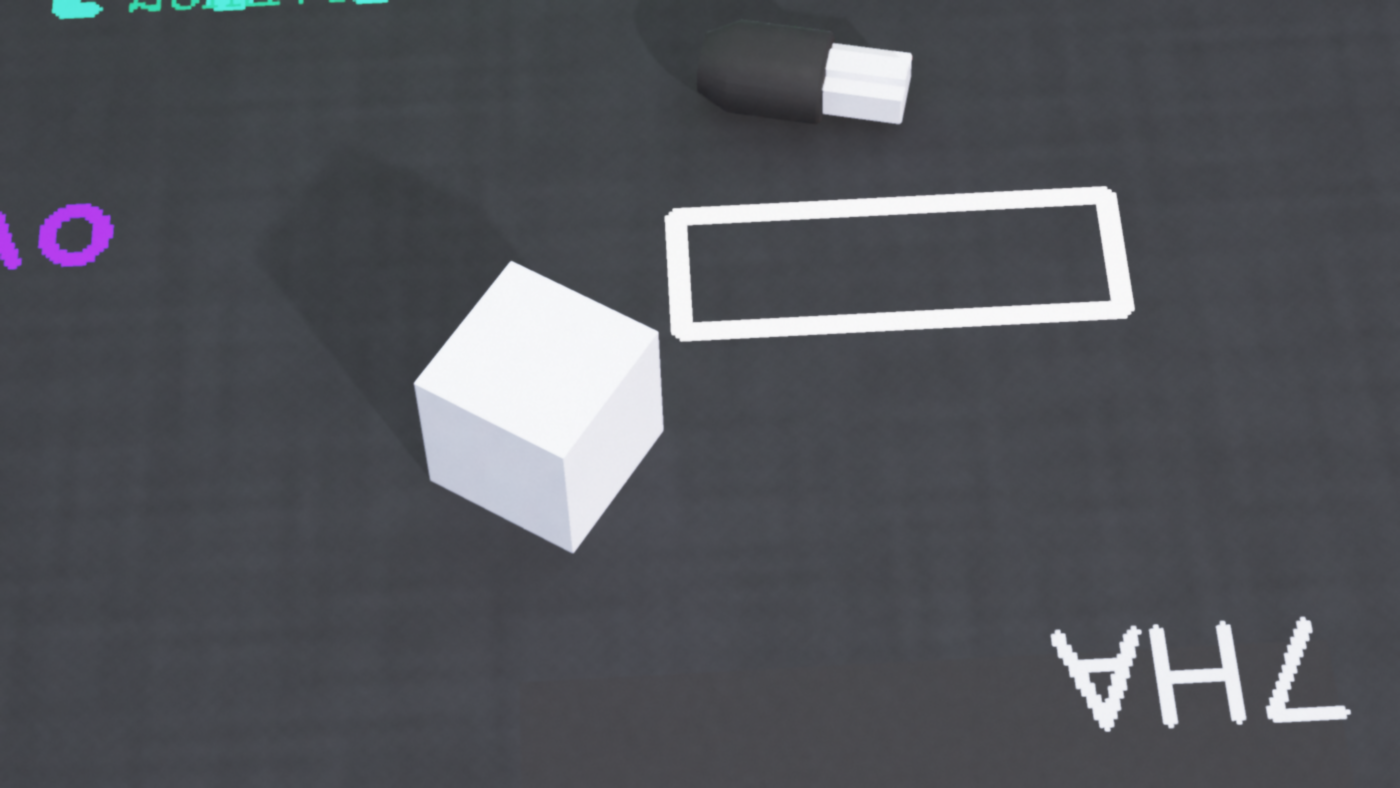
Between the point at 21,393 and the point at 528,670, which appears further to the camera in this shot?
the point at 21,393

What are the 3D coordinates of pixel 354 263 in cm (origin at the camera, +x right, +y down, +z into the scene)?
(-6.3, -2.4, 56.4)

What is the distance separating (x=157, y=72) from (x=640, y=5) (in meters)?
0.093

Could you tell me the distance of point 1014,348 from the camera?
0.550 m

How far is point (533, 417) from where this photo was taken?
0.508 metres

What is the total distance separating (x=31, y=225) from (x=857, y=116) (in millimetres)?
154

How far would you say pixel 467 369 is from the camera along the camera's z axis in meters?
0.514

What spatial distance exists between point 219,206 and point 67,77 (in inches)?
1.77

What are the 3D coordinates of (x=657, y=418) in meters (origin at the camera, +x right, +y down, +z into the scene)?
(-0.007, 0.004, 0.536)

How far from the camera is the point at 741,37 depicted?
575mm

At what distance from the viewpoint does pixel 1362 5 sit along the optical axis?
59.5cm

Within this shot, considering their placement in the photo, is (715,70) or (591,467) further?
(715,70)

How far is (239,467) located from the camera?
53.9 cm

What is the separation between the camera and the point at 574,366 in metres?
0.514

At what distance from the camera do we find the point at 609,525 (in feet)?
1.741
